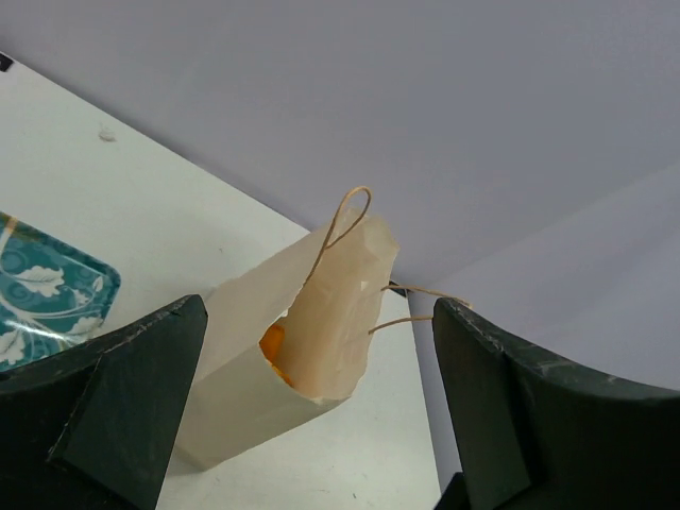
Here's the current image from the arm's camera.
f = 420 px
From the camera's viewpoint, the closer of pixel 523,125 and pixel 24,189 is pixel 24,189.
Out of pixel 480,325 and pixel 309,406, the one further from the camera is pixel 309,406.
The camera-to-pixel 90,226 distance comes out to 60.2 cm.
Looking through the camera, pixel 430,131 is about 78.6 cm away.
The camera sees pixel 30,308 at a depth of 49.6 cm.
